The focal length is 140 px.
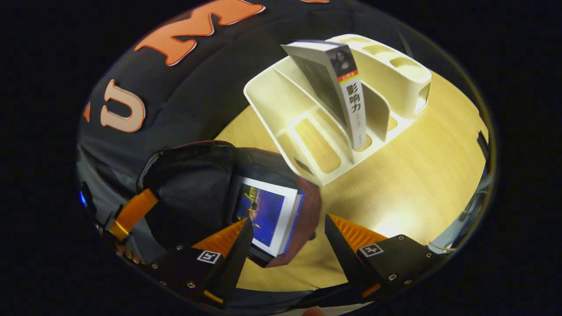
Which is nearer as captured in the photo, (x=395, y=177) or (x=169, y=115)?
(x=395, y=177)

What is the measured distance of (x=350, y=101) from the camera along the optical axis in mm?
143

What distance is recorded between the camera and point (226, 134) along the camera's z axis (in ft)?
1.89

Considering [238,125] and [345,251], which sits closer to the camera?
[345,251]

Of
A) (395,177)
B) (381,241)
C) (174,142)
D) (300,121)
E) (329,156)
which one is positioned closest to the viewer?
(381,241)

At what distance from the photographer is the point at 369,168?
254mm

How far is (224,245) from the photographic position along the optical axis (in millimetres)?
87

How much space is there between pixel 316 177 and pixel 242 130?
37.5 centimetres

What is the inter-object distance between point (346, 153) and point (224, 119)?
499 mm

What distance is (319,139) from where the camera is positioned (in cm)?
32.8

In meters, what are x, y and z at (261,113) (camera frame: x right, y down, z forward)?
(-0.037, -0.099, 0.241)

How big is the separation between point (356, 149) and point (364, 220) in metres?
0.17

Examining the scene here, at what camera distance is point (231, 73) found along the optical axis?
379 mm

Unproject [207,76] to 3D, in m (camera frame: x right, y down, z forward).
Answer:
(-0.253, -0.328, 0.340)

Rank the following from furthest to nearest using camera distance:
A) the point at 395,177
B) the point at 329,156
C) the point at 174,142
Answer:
the point at 174,142 → the point at 329,156 → the point at 395,177

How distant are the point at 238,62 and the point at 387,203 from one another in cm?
61.0

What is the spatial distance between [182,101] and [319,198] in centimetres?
54.4

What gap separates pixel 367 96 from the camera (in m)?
0.18

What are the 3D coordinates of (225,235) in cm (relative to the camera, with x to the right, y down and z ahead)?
(-5.0, 7.5, 10.3)

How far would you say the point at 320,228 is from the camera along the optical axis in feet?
0.90

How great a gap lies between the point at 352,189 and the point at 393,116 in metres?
0.23

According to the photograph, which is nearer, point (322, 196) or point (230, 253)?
point (230, 253)

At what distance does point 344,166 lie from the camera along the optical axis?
28.0 centimetres
